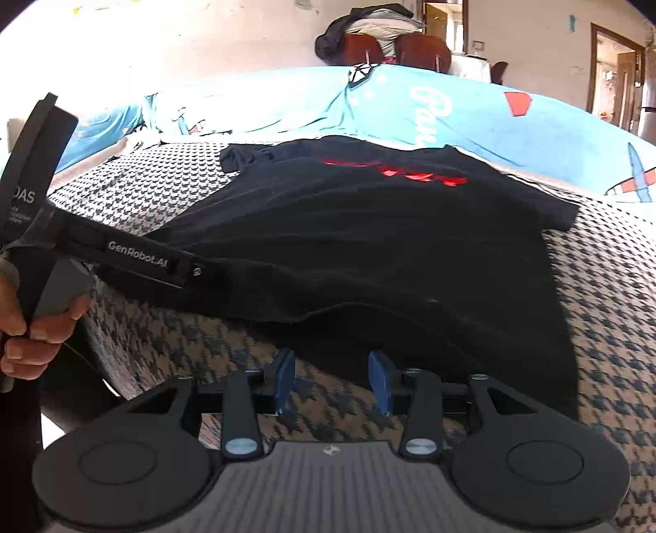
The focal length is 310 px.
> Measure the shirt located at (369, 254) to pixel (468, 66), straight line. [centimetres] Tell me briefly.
The estimated distance from pixel (468, 66) to the shirt located at (369, 254) is 207.5 cm.
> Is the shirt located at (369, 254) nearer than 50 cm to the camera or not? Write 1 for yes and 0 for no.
1
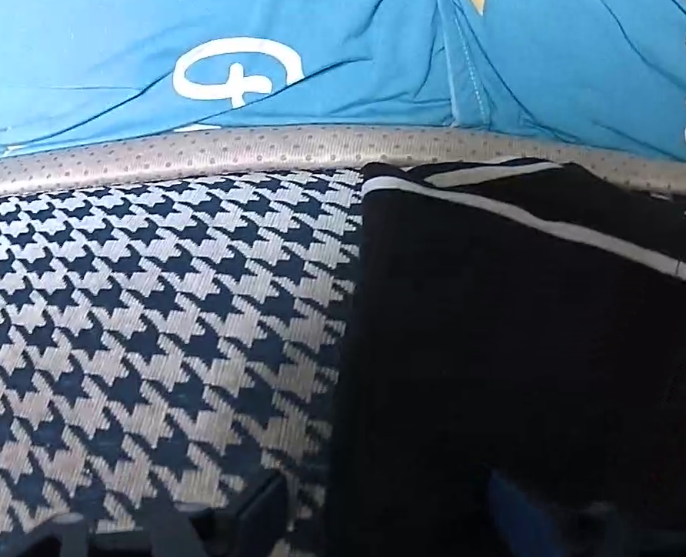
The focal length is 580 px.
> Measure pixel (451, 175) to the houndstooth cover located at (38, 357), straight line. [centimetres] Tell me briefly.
The estimated distance from the houndstooth cover located at (38, 357) to pixel (451, 175) is 19.9 cm.
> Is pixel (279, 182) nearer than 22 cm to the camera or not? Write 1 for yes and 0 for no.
0
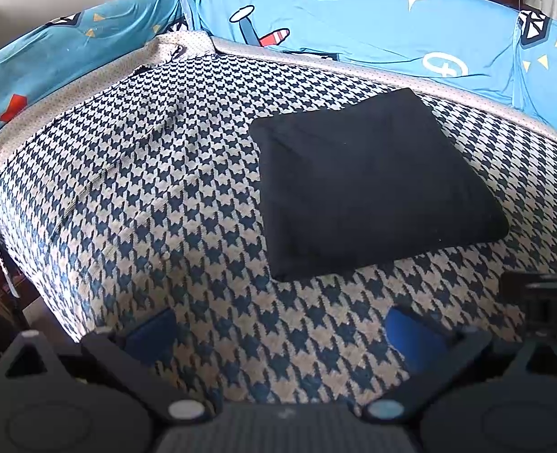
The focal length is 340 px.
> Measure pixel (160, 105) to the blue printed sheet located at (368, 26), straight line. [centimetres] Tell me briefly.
The estimated distance from the blue printed sheet located at (368, 26) to pixel (160, 105) is 37.3 cm.
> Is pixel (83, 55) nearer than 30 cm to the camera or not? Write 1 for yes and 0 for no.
0
